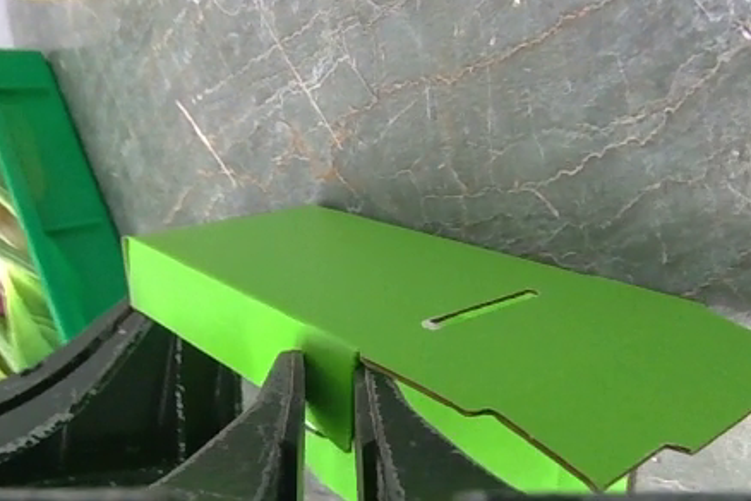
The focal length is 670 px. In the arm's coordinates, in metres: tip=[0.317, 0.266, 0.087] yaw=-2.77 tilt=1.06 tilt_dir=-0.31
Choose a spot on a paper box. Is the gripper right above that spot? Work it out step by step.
Paper box: pixel (360, 285)
Where the gripper would land: (542, 303)
Offset right in the image: about -0.016 m
Offset up in the image: about 0.012 m
Image right, in the arm's axes = (cos(yaw), sin(yaw)) = (cos(-2.77), sin(-2.77)) = (-0.932, -0.363)
Image up, in the arm's axes = (-sin(yaw), cos(yaw)) = (0.363, -0.932)
Move = offset right * image right + offset up * image up = -0.016 * (-0.932, -0.363) + 0.012 * (0.363, -0.932) = (0.019, -0.005) m
New position = tip + move = (0.317, 0.266) + (0.019, -0.005) = (0.336, 0.261) m
Distance to move = sqrt(0.019^2 + (-0.005)^2) = 0.01965 m
Lined up (within 0.02 m)? 0.01965 < 0.02, so yes
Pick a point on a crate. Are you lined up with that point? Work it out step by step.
Crate: pixel (35, 165)
Where the gripper would land: (542, 303)
Offset right in the image: about -0.394 m
Offset up in the image: about 0.007 m
Image right, in the arm's axes = (cos(yaw), sin(yaw)) = (cos(-2.77), sin(-2.77)) = (-0.932, -0.363)
Image up, in the arm's axes = (-sin(yaw), cos(yaw)) = (0.363, -0.932)
Move = offset right * image right + offset up * image up = -0.394 * (-0.932, -0.363) + 0.007 * (0.363, -0.932) = (0.370, 0.136) m
New position = tip + move = (0.317, 0.266) + (0.370, 0.136) = (0.687, 0.402) m
Distance to move = sqrt(0.370^2 + 0.136^2) = 0.394 m
Lined up (within 0.02 m)? 0.394 >= 0.02, so no
